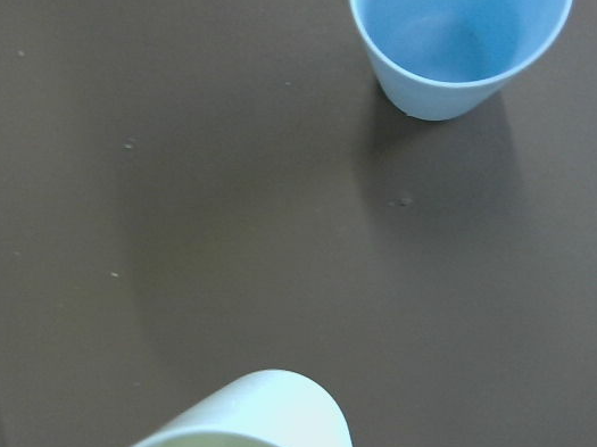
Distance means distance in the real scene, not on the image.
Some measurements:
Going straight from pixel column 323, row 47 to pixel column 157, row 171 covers 0.109 meters.
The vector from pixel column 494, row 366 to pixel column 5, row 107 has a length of 0.295 meters.
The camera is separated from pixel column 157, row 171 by 0.284 meters.
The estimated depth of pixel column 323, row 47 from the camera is 0.274 meters.
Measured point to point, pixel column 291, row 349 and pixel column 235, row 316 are 0.033 meters apart.
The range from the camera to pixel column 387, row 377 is 0.258 meters.
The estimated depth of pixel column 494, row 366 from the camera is 0.250 meters.
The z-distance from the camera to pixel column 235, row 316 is 0.272 meters.
